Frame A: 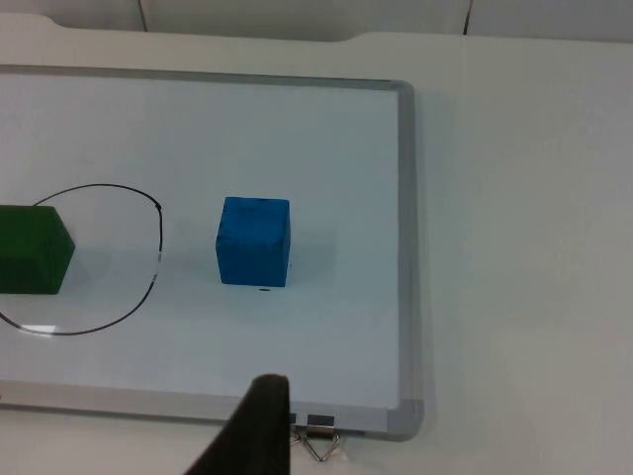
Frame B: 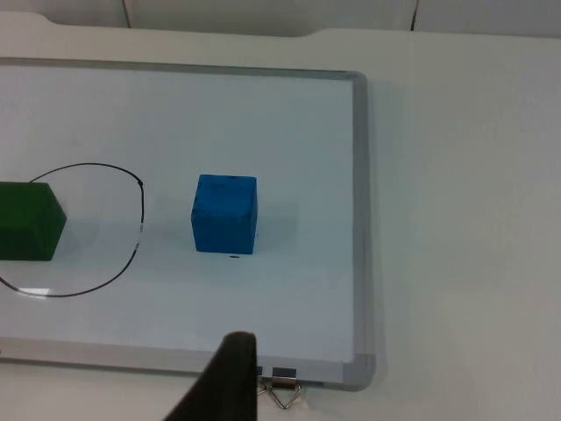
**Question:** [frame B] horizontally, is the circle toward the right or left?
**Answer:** left

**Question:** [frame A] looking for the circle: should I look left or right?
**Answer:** left

